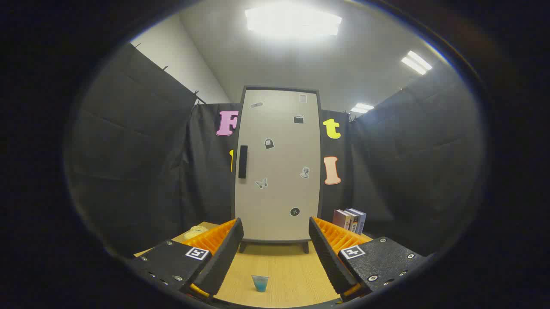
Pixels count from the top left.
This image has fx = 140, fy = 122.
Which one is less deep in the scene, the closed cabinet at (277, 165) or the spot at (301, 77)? closed cabinet at (277, 165)
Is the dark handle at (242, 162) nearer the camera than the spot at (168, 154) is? Yes.
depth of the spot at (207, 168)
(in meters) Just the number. 1.277
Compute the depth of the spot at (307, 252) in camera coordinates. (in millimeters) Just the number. 526
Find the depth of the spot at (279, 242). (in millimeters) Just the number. 523
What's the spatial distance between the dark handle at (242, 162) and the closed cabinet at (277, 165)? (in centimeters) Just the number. 14.0
